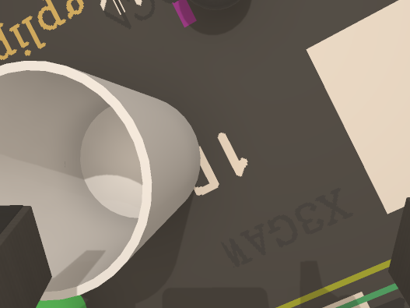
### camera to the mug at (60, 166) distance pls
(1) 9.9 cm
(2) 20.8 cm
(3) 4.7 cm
2

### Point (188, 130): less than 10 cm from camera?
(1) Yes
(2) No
2

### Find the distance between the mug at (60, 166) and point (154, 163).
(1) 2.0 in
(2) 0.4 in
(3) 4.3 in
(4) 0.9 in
3

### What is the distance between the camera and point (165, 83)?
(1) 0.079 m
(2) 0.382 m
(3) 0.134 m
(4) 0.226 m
4

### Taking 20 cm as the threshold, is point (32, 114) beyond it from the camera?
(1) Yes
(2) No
2

